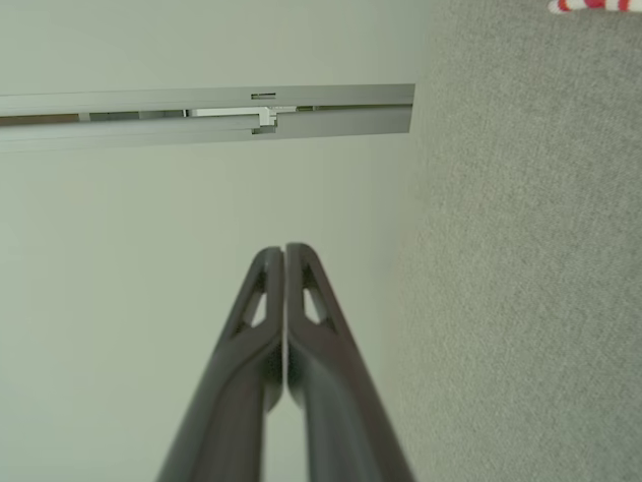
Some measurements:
distance camera to the spot at pixel 84,388: 102.9 centimetres
the spot at pixel 66,431 depth from viewpoint: 110.8 centimetres
depth order the spot at pixel 636,6 vs the spot at pixel 181,219 - farther: The spot at pixel 181,219
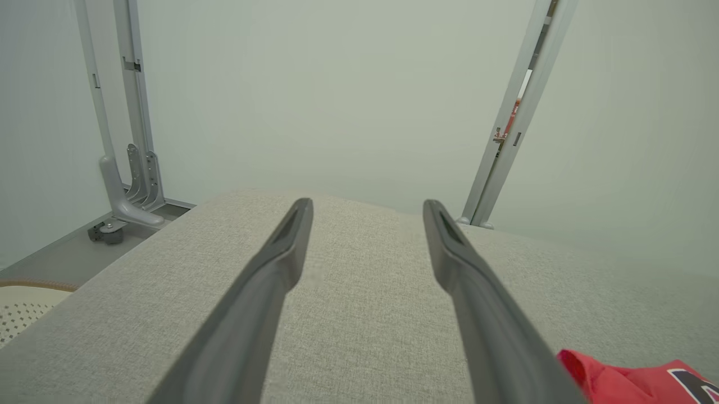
distance camera to the garment near 618,381: 19.8 centimetres
the spot at pixel 574,278 depth from viewpoint: 37.3 centimetres
depth order the spot at pixel 59,89 vs the spot at pixel 619,292 - farther: The spot at pixel 59,89
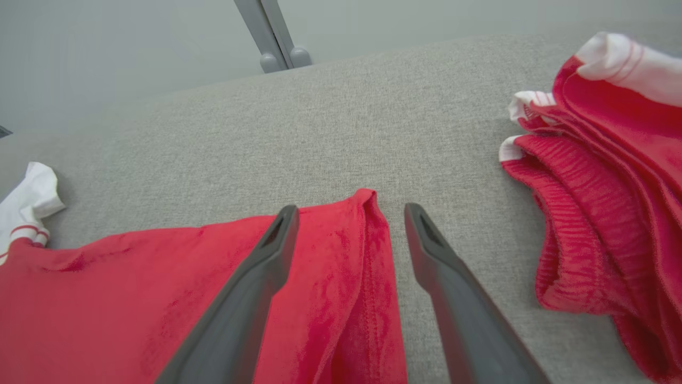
distance camera to the spot at pixel 178,194: 20.4 centimetres
the garment near 134,298 depth from viewpoint: 15.7 centimetres
depth order the spot at pixel 482,103 vs the spot at pixel 83,158 - farther: The spot at pixel 83,158
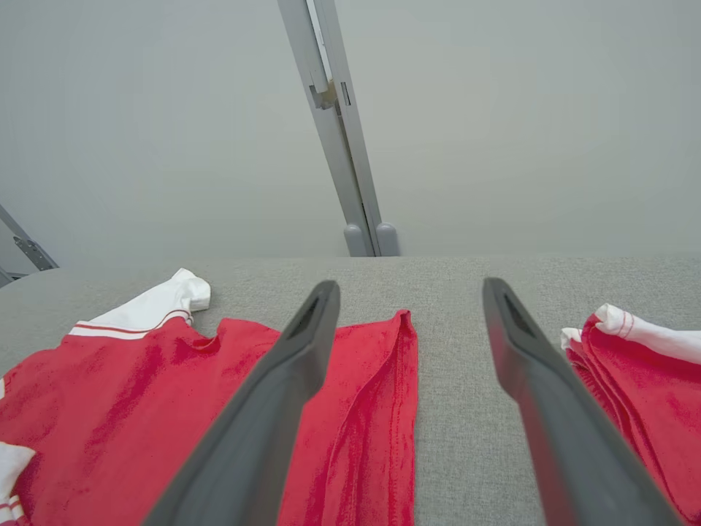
distance camera to the spot at pixel 34,216: 104.8 centimetres
the garment near 169,408 depth from viewpoint: 31.7 centimetres
depth order the spot at pixel 330,273 vs the spot at pixel 117,172 - farther: The spot at pixel 117,172
